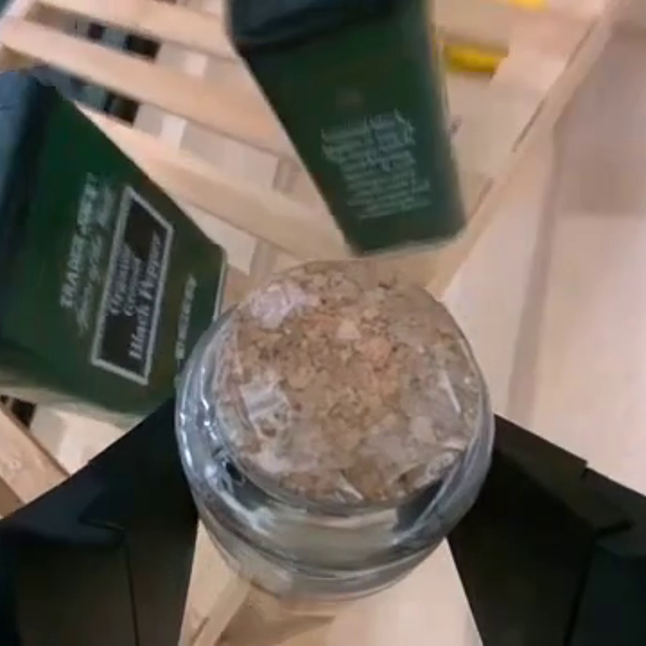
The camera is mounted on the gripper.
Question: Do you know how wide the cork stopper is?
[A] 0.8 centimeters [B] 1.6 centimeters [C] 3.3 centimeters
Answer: C

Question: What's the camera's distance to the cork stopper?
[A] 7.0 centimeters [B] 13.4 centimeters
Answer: A

